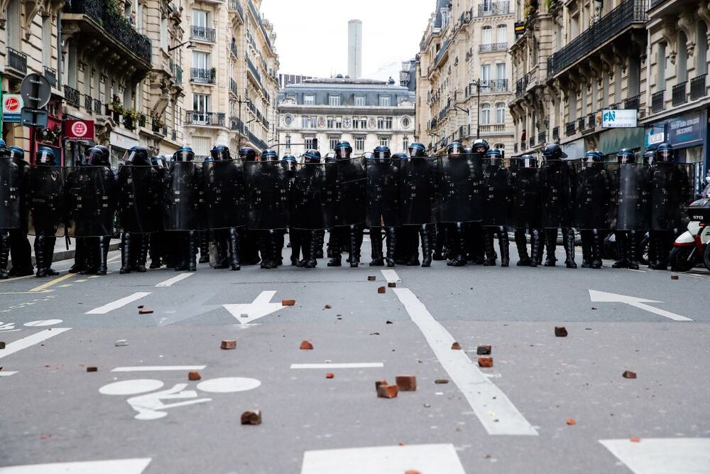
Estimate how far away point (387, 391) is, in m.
4.64
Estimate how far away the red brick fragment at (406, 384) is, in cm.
481.2
